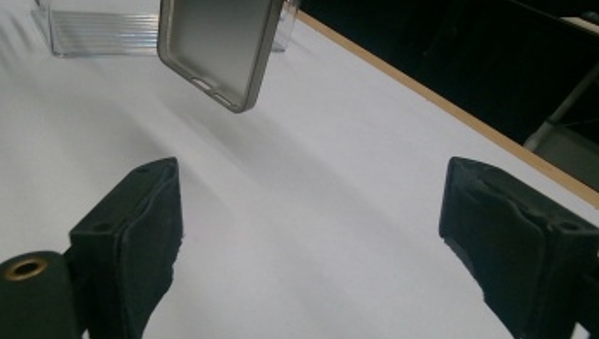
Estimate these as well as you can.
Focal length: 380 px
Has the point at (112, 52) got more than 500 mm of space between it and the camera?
No

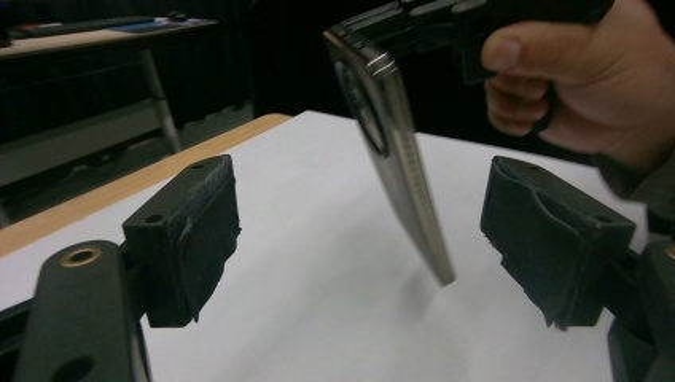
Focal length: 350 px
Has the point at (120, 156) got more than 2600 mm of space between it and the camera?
No

